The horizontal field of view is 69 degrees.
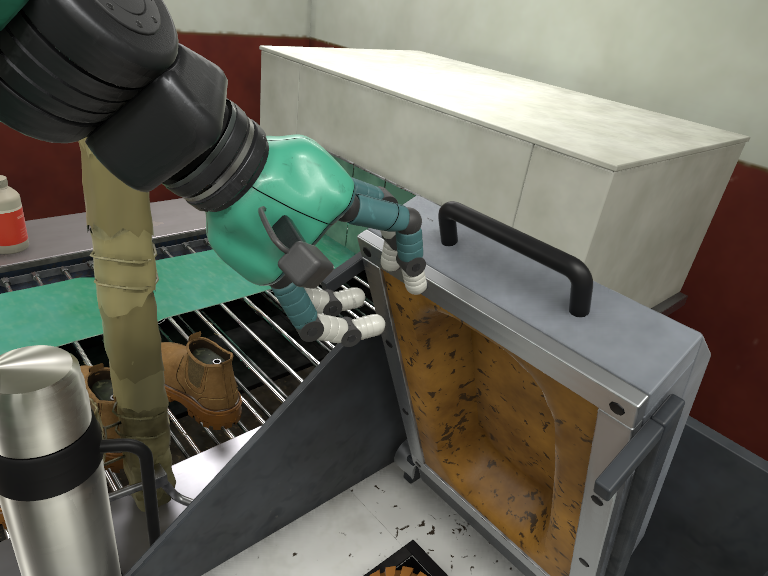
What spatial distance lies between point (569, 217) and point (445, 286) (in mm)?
937

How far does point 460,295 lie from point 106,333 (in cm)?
56.5

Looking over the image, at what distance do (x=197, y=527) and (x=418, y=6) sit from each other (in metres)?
2.723

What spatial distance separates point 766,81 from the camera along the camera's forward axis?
1808 mm

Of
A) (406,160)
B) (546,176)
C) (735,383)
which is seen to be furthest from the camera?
(735,383)

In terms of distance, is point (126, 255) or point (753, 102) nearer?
point (126, 255)

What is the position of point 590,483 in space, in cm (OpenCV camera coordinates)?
(17.6, 16.7, 48.0)

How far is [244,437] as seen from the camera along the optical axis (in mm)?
1138

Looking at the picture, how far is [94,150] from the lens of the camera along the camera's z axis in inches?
11.02

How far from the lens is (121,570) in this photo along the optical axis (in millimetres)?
840

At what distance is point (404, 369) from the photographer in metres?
0.675

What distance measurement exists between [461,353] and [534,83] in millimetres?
1800

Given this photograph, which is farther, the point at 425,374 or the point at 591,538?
the point at 425,374

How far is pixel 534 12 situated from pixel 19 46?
2.482 meters

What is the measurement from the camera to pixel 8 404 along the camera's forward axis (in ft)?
1.859

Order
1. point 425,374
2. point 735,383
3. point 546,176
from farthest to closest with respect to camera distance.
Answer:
point 735,383
point 546,176
point 425,374

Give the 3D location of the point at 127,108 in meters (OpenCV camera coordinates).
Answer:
(-0.121, -0.085, 0.266)

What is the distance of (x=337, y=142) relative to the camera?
1905 mm

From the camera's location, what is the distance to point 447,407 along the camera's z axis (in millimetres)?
707

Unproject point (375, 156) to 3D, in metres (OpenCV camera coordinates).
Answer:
(-0.027, -0.415, 1.780)

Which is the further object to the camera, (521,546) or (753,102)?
(753,102)

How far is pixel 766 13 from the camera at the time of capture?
1766 millimetres

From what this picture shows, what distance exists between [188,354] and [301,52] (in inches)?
53.84
